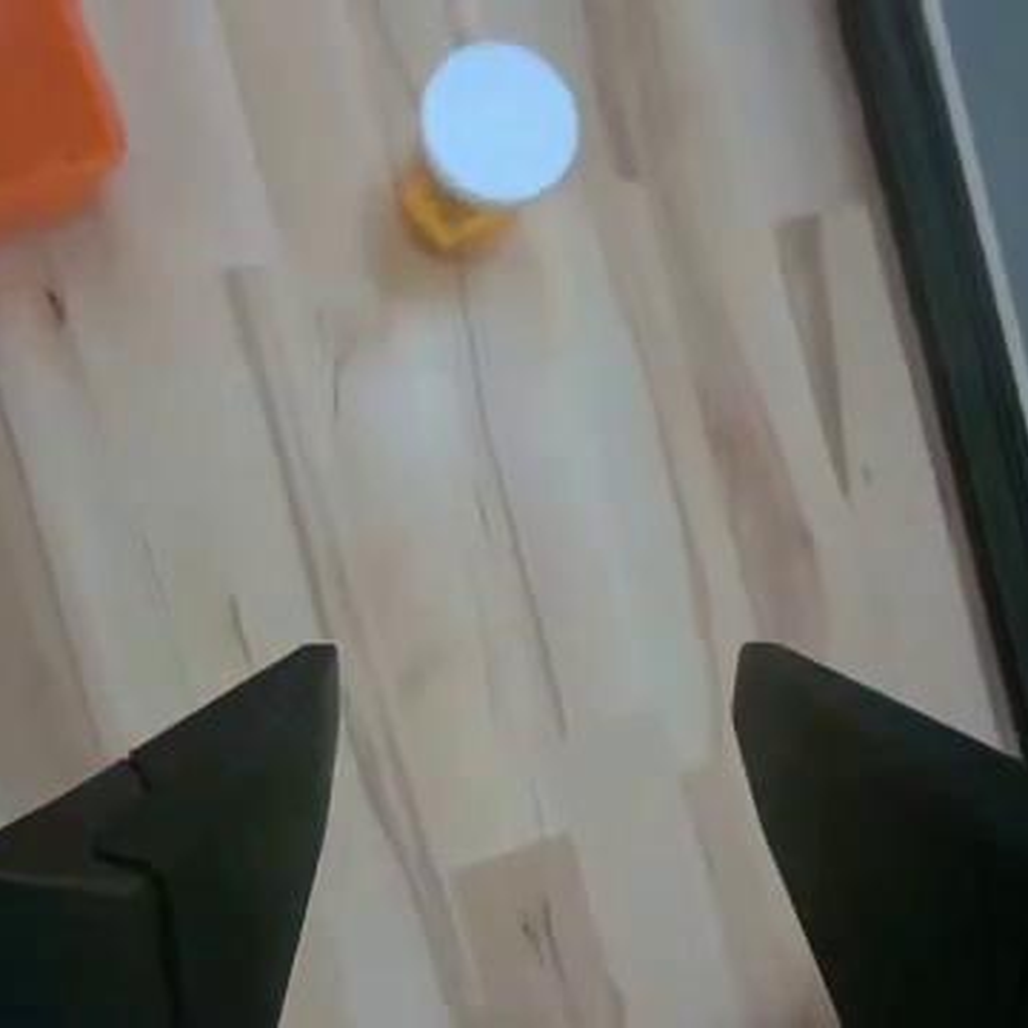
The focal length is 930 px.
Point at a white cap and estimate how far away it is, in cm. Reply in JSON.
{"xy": [501, 124], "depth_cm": 25.3}
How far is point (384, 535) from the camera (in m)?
0.311
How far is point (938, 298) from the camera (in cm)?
34.3
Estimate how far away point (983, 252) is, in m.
0.342
